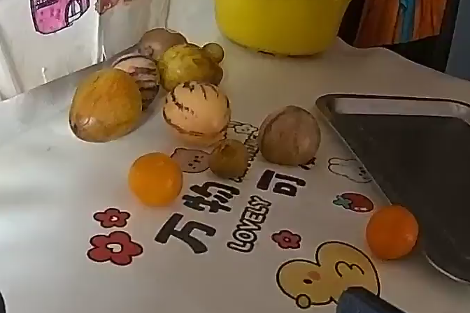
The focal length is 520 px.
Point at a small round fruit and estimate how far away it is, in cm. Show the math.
Pixel: (156, 174)
Edges: (136, 159), (175, 198)
Apparent span = √((175 - 136)² + (198 - 159)²) = 55 px
Real span ≈ 3.4 cm
Depth = focal length · real span / apparent span = 520 · 3.4 / 55 = 32.1 cm
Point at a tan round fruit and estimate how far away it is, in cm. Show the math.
Pixel: (198, 111)
Edges: (163, 111), (230, 115)
Apparent span = √((230 - 163)² + (115 - 111)²) = 67 px
Real span ≈ 5.1 cm
Depth = focal length · real span / apparent span = 520 · 5.1 / 67 = 39.6 cm
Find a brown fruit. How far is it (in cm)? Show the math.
Pixel: (288, 133)
Edges: (259, 135), (319, 135)
Apparent span = 319 - 259 = 60 px
Real span ≈ 4.7 cm
Depth = focal length · real span / apparent span = 520 · 4.7 / 60 = 40.7 cm
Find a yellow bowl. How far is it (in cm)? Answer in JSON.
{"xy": [284, 22], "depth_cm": 60.1}
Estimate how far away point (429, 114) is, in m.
0.509
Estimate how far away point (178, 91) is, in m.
0.396
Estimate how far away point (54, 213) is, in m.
0.310
